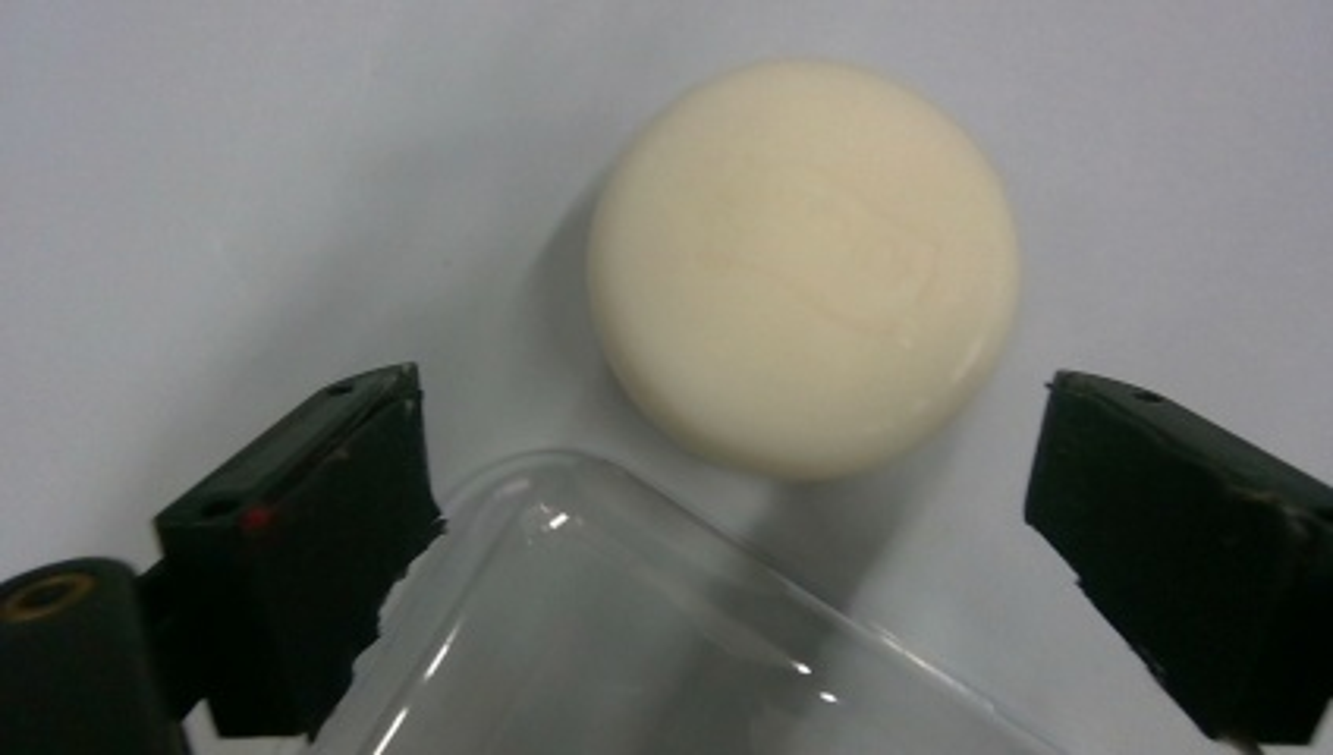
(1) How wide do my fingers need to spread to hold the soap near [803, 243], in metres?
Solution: 0.064 m
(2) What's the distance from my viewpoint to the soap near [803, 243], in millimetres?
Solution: 99 mm
